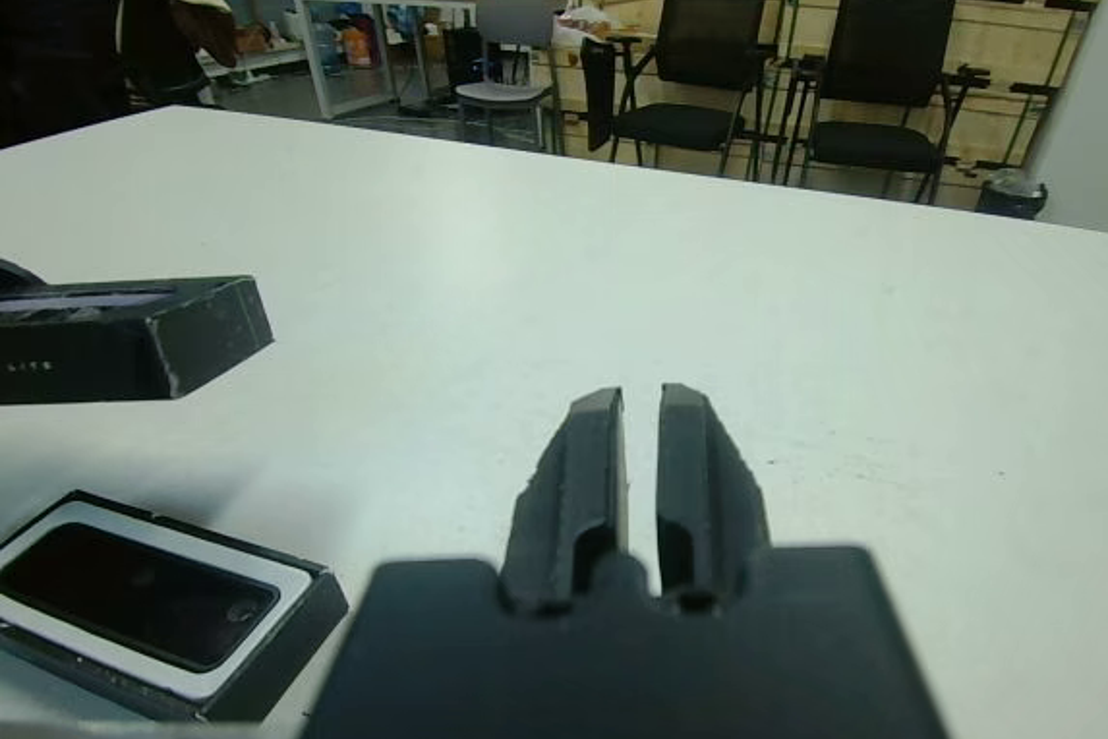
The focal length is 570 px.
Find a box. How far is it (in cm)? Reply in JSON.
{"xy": [291, 610], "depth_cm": 16.4}
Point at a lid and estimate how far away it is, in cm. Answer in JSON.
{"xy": [126, 335], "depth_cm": 13.5}
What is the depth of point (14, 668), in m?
0.166
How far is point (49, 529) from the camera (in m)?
0.181
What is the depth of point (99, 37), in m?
1.519
